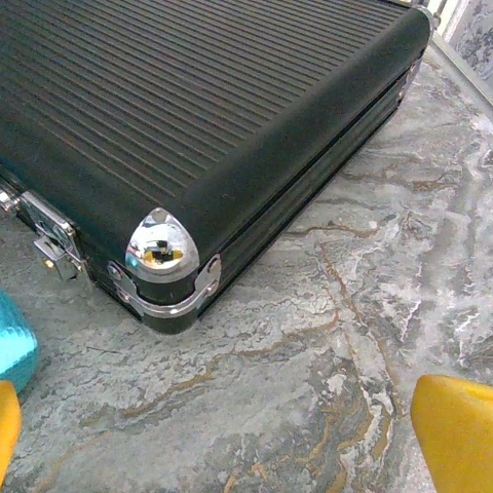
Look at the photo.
the black case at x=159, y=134 distance from lens (mm): 131
L/R of the black case w.r.t. gripper: left
Wrist-cam up/down from the tool axis toward the black case: up
